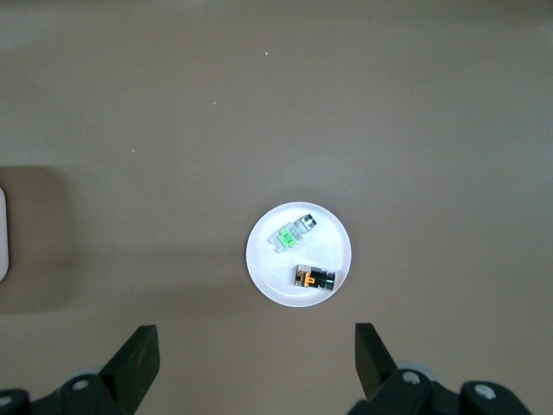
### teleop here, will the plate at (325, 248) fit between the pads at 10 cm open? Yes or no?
no

